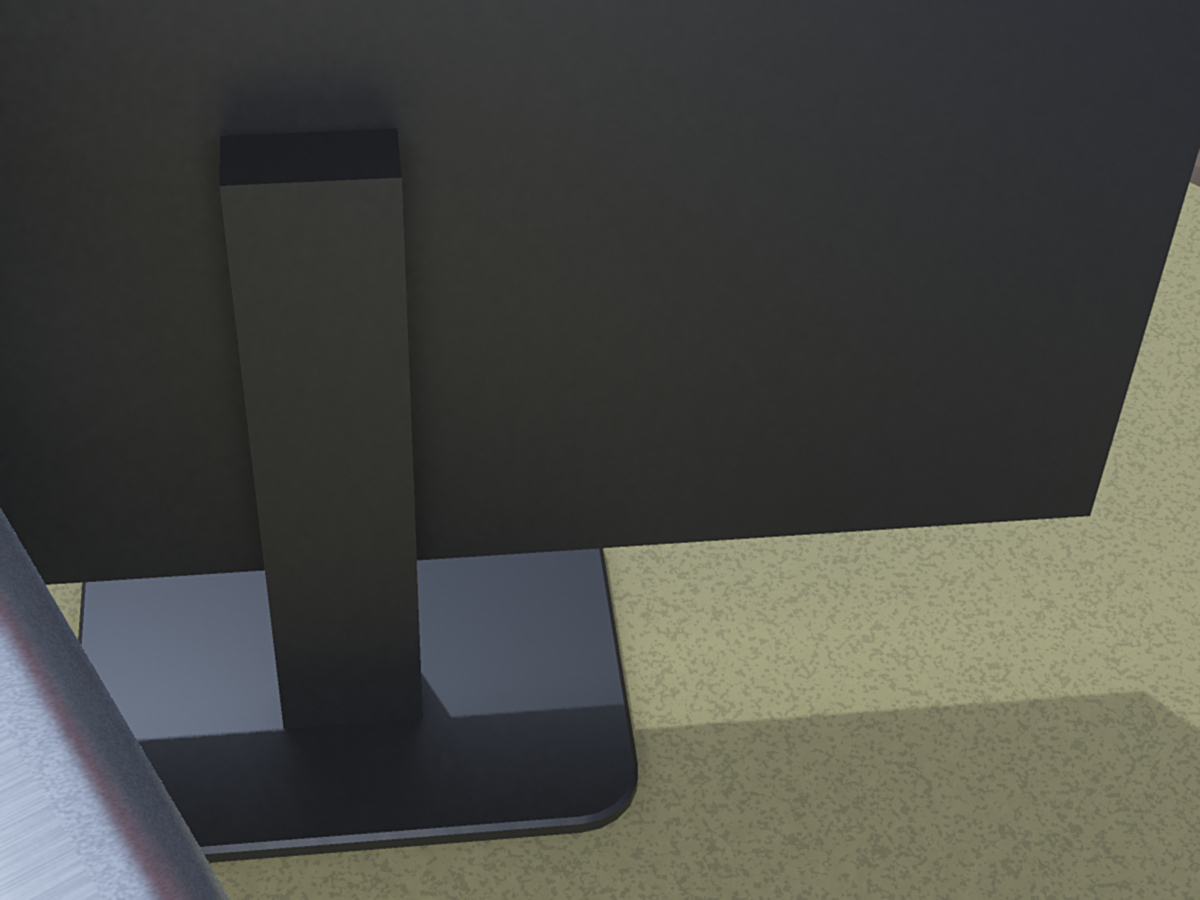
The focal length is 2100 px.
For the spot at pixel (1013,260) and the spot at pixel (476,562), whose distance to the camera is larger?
The spot at pixel (476,562)

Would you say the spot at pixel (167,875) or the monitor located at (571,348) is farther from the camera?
The monitor located at (571,348)

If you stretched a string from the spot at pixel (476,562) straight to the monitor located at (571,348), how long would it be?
18.1 cm

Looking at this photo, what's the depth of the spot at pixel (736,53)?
65.4 cm

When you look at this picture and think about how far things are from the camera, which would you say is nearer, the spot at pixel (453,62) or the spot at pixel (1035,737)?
The spot at pixel (453,62)

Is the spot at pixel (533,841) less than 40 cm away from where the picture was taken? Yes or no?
No

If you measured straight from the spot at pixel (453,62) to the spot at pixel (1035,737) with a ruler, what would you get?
38.3 cm

